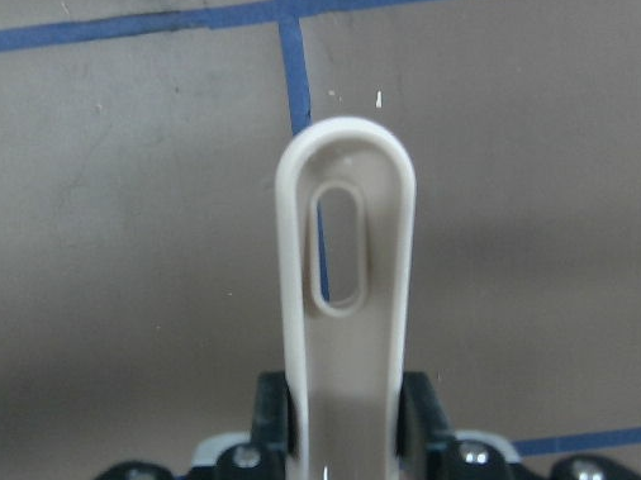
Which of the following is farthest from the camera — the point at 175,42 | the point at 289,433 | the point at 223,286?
the point at 223,286

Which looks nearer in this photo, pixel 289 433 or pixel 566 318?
pixel 289 433

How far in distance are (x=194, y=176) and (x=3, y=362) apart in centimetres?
14.4

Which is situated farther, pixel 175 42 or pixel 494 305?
pixel 494 305

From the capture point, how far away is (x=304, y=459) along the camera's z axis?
0.15 m

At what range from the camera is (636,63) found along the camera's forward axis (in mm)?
292

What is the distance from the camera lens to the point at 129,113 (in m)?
0.29

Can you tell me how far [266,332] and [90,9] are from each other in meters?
0.18

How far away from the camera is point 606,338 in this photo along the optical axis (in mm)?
312

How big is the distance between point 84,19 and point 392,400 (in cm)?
23.4

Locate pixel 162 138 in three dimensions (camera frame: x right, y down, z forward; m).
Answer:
(-0.078, -0.050, 0.291)

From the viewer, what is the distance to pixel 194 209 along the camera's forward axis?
0.973 feet

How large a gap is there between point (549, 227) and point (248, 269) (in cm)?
15.4

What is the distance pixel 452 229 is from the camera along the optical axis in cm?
30.2

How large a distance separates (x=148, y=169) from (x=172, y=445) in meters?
0.15

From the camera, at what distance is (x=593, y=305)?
310 millimetres

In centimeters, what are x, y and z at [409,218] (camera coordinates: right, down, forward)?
(2.1, -0.5, 14.0)

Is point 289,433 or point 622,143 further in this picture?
point 622,143

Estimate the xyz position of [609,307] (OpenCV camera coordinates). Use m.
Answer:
(0.150, 0.035, 0.310)

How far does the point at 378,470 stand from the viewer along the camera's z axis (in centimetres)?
16.5

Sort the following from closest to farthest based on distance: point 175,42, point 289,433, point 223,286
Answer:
point 289,433, point 175,42, point 223,286

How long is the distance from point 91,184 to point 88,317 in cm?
6.9

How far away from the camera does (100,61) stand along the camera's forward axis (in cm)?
28.4
